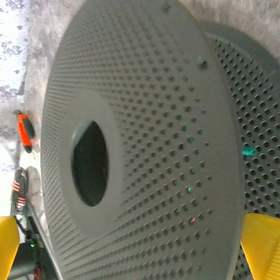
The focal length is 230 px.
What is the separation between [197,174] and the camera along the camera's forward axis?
0.244ft

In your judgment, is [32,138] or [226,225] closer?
[226,225]

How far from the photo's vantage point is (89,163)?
163mm

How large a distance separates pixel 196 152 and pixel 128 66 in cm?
5.2

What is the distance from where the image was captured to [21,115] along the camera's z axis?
1.791ft

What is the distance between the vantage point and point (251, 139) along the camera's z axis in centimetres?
12.7

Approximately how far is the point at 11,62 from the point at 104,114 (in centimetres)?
62.1

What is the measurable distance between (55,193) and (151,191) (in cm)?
11.8

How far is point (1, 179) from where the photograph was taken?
0.674m

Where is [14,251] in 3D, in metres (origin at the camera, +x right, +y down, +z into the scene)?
(-0.051, 0.045, 0.089)

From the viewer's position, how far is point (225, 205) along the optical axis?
6.6cm

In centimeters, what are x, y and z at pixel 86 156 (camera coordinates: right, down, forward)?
(-3.8, 1.2, 16.1)

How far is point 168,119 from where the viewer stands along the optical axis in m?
0.084

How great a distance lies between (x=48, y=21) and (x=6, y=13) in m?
0.247

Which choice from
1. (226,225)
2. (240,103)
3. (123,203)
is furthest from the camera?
(240,103)

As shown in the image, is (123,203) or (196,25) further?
(123,203)

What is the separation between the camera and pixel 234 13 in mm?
135

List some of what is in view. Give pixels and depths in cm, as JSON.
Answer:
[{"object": "spool", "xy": [173, 146], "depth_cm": 8.2}]
